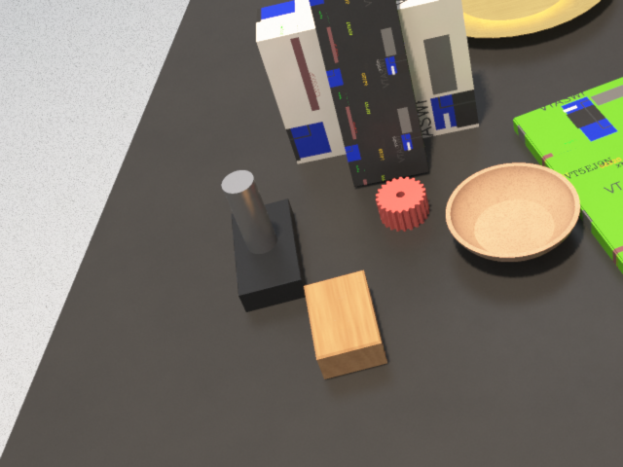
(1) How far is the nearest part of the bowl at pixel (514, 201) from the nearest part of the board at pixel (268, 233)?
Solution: 100 mm.
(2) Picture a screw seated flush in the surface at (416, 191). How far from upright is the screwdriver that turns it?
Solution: 0°.
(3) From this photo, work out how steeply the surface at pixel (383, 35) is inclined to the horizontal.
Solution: 74°.
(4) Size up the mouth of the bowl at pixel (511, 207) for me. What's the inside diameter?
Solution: 78 mm.
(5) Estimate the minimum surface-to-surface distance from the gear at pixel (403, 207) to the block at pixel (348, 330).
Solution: 54 mm.
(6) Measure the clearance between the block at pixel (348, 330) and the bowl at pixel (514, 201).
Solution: 61 mm.
